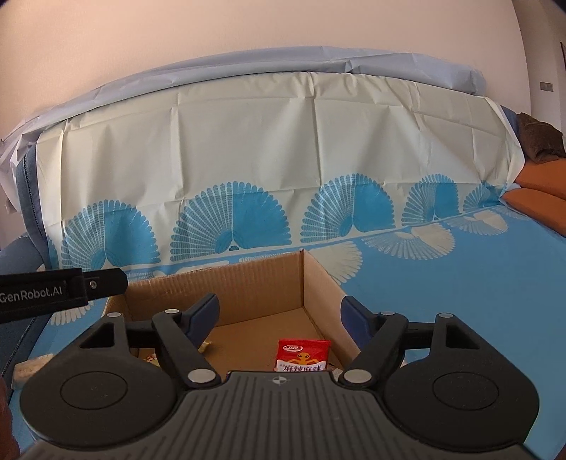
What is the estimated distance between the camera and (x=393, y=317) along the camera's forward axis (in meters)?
0.09

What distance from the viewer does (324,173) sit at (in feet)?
2.00

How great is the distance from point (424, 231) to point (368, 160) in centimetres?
24.8

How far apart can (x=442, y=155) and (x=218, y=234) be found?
0.68 meters

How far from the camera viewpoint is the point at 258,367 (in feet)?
0.99

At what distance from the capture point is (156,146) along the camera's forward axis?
508 mm

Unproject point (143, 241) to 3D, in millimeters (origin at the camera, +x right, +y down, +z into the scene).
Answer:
(-299, 10, 523)

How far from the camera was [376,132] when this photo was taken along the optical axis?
2.034 feet

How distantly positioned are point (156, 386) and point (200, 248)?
53.1 centimetres

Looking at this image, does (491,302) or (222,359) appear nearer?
(222,359)

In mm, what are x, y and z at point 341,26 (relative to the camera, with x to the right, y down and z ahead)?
(199, -682, 633)

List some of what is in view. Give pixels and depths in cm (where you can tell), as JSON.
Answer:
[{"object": "open cardboard box", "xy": [248, 283], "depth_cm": 36.1}, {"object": "blue-and-cream fan-patterned cover", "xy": [460, 301], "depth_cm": 39.1}, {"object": "red snack packet", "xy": [302, 356]}]

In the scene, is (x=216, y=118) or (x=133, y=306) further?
(x=216, y=118)

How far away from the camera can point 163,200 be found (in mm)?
527

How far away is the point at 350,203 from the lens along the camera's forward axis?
0.64m

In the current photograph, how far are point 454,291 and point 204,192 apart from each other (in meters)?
0.55

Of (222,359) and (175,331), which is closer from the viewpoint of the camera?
(175,331)

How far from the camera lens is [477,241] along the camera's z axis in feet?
1.86
